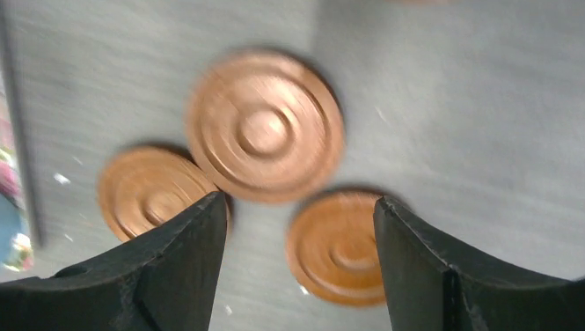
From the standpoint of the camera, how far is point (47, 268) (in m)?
0.376

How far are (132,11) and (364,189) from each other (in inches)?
7.75

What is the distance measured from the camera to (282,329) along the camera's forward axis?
362 millimetres

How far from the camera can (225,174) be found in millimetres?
280

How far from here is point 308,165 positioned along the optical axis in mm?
264

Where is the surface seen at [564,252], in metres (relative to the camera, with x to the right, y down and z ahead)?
(0.200, 0.064, 0.272)

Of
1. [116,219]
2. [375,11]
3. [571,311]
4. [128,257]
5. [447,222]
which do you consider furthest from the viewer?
[116,219]

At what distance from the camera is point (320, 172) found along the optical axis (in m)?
0.264

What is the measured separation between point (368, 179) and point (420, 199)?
0.133ft

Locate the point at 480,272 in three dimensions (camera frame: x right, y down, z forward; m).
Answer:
(0.035, 0.020, 0.070)

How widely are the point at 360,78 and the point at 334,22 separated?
38 mm

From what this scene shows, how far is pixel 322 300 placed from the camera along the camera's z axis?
33.6cm

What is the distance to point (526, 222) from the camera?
26.6cm

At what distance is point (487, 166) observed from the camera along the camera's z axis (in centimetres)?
25.2

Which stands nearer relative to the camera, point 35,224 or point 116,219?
point 116,219

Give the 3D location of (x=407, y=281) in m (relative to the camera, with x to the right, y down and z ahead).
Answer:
(0.030, 0.030, 0.098)

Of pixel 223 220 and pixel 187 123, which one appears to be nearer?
pixel 223 220

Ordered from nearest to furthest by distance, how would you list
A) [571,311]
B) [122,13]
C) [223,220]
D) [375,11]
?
[571,311]
[223,220]
[375,11]
[122,13]

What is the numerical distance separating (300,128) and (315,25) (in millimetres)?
66

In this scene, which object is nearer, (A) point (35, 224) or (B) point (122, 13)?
(B) point (122, 13)

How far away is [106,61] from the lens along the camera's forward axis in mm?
264

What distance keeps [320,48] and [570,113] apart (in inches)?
6.30

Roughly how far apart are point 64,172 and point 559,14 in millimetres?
365
